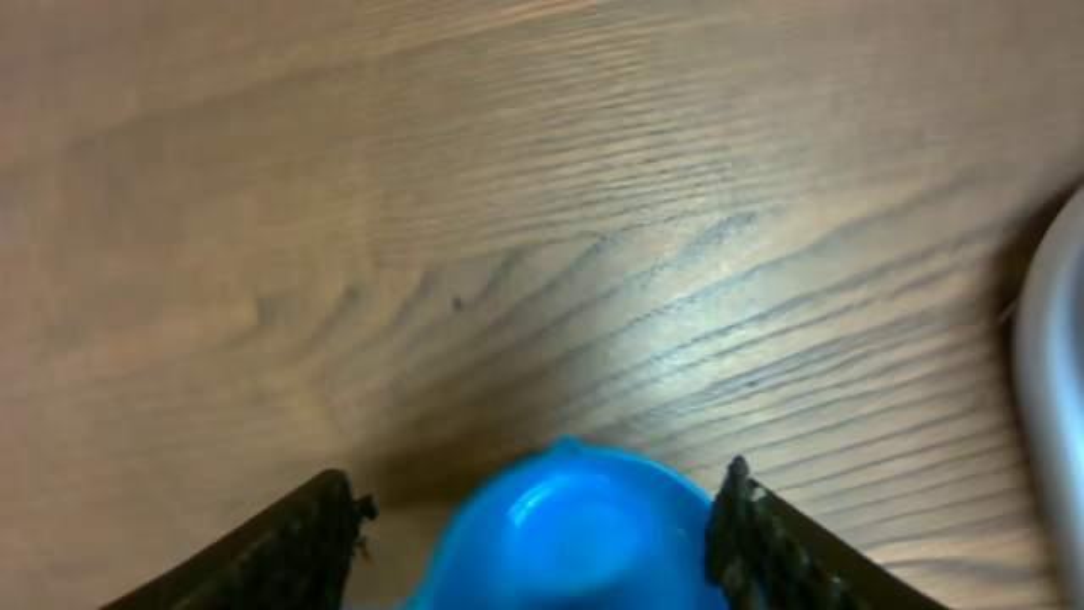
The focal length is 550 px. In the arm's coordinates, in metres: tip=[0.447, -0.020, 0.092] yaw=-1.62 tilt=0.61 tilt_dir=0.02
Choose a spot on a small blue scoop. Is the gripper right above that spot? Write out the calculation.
Small blue scoop: pixel (578, 532)
Where the gripper would land: (554, 447)
Offset right in the picture ≈ 0.007 m
Offset up in the picture ≈ -0.027 m
Picture right, in the arm's axes = (cos(yaw), sin(yaw)) = (cos(-1.62), sin(-1.62)) = (-0.049, -0.999)
Picture up, in the arm's axes = (-sin(yaw), cos(yaw)) = (0.999, -0.049)
Move = offset right × picture right + offset up × picture up = 0.007 × (-0.049, -0.999) + (-0.027) × (0.999, -0.049) = (-0.027, -0.006) m
Target = tip + move = (0.447, -0.020) + (-0.027, -0.006) = (0.420, -0.026) m
Length of the move = √((-0.027)² + (-0.006)²) = 0.028 m
Lined up (within 0.02 m)? 0.028 ≥ 0.02, so no
